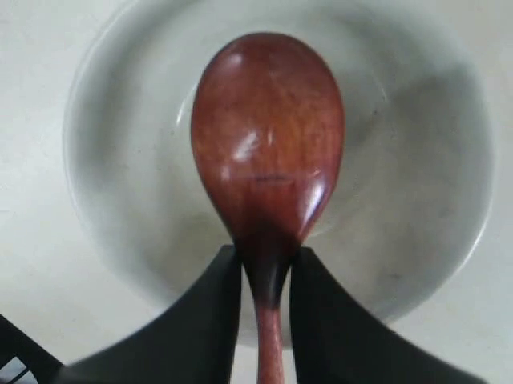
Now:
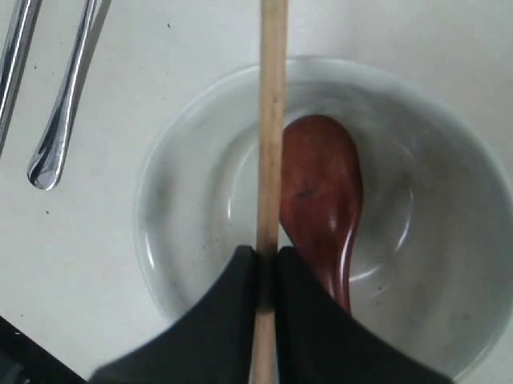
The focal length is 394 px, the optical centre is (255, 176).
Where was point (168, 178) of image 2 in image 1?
[123, 57]
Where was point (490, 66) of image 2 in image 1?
[484, 42]
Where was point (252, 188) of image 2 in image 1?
hidden
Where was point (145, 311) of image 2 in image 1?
[32, 203]
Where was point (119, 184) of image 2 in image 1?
[29, 43]
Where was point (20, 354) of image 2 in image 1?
out of view
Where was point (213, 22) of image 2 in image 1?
out of view
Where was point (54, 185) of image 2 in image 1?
out of view
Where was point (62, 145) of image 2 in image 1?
out of view
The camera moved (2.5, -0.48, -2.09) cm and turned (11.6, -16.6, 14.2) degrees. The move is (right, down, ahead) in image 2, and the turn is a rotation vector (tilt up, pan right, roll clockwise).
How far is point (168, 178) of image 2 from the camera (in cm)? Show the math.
Match in image 1: (123, 57)
Lens distortion: small
With the camera's turn undone = (123, 57) rotated by (-11.6, 16.6, -14.2) degrees = (230, 163)
Shift in x = 230 - 168 = 62 px
Pixels from centre = 230 - 255 = -25 px
Depth = (focal length · move right - pixels from centre · move ahead) / shift = (394 · 2.5 - (-25) · (-2.09)) / 62 = (985 - 52.25) / 62 = 932.75 / 62 = 15.0 cm
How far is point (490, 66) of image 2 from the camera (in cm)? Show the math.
Match in image 1: (484, 42)
Lens distortion: small
With the camera's turn undone = (484, 42) rotated by (-11.6, 16.6, -14.2) degrees = (606, 32)
Shift in x = 606 - 490 = 116 px
Pixels from centre = 606 - 255 = 351 px
Depth = (focal length · move right - pixels from centre · move ahead) / shift = (394 · 2.5 - 351 · (-2.09)) / 116 = (985 - (-733.59)) / 116 = 1718.59 / 116 = 14.8 cm
